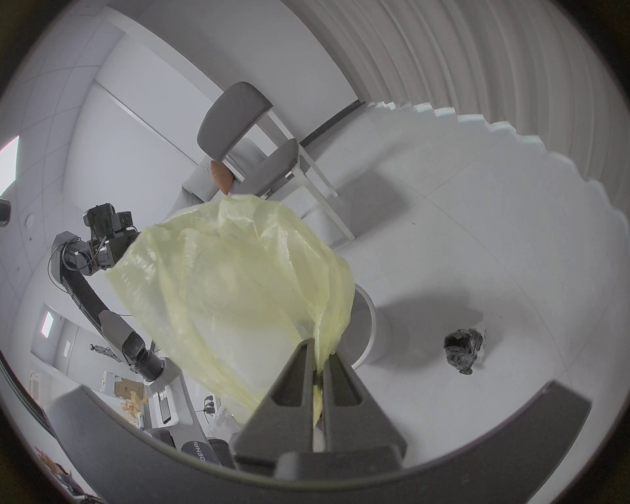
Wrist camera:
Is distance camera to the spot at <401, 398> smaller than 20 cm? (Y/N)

N

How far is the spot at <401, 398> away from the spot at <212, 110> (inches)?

Around 50.8 in.

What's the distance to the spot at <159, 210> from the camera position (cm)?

Approximately 184.0 cm.

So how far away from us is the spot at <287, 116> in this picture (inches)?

The depth is 64.7 in.

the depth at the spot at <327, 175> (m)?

Roughly 1.204 m from the viewpoint.

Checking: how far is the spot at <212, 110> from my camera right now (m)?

The camera is 0.556 m from the spot at <212, 110>.

